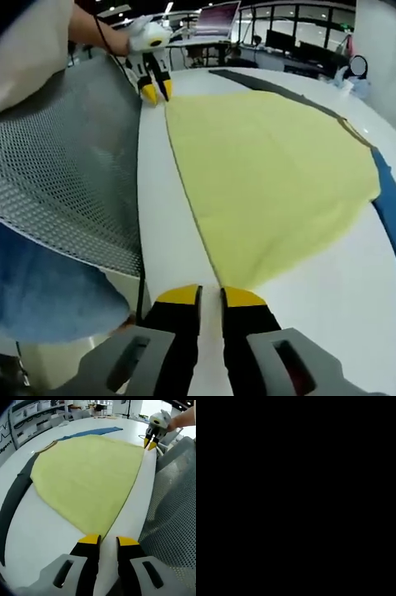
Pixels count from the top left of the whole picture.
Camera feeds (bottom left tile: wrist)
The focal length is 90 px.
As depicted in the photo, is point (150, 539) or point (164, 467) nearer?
point (150, 539)

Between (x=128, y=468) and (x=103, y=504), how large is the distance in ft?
0.415

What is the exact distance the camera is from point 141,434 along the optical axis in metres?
0.432

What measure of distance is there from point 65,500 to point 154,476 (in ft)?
0.774

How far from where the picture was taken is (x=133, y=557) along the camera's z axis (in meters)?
0.059

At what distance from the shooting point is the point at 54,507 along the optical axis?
0.157m

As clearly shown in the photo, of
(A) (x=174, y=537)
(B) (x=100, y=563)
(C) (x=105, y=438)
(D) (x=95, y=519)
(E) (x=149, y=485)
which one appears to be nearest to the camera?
(A) (x=174, y=537)

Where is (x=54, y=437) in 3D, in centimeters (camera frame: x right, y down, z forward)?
(-30.5, -39.4, 41.8)

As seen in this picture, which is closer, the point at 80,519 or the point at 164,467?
the point at 80,519

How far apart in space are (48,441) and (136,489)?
21.65 inches

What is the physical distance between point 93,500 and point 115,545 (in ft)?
0.292

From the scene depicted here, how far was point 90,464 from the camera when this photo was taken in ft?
0.721

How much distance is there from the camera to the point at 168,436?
0.496 metres

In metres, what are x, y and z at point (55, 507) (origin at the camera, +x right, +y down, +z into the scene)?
(-0.084, 0.019, 0.156)

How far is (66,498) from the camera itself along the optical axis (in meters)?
0.166

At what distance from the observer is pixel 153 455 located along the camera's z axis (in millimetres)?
263

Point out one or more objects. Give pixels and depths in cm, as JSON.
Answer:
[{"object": "white table", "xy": [42, 534], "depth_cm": 12.8}, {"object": "yellow garment", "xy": [87, 477], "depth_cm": 19.4}]

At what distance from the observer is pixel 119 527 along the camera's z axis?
0.136 metres
